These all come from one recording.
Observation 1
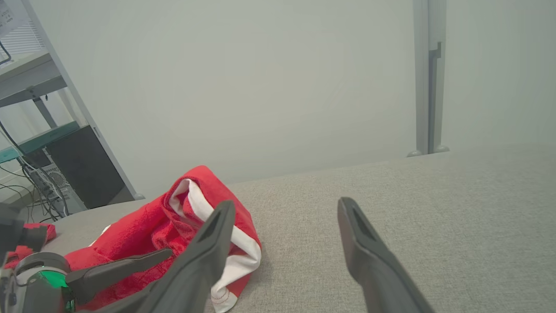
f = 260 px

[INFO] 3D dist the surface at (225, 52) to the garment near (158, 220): 53.6 cm
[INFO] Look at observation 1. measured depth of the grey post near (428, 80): 62.3 cm
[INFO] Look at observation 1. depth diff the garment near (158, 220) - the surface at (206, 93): -47.8 cm
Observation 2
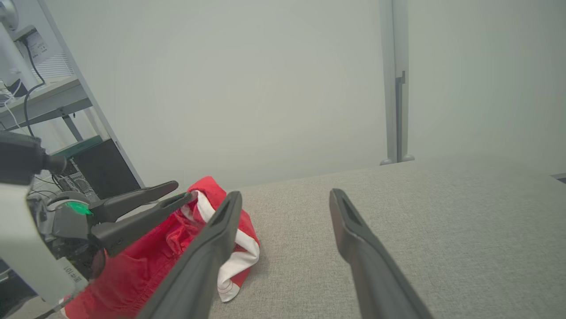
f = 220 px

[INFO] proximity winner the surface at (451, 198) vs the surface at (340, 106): The surface at (451, 198)
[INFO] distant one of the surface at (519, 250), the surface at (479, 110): The surface at (479, 110)
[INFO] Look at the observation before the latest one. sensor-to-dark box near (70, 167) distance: 138.5 cm
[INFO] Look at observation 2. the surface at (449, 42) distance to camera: 54.2 cm
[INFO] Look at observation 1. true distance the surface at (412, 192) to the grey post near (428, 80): 42.6 cm
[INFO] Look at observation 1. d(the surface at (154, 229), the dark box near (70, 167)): 151.1 cm
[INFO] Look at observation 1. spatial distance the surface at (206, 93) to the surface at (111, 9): 30.3 cm
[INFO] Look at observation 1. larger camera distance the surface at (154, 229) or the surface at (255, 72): The surface at (255, 72)
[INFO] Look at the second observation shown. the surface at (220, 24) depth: 59.1 cm
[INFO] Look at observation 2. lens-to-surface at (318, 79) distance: 62.9 cm
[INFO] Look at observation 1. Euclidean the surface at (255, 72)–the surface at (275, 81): 5.7 cm
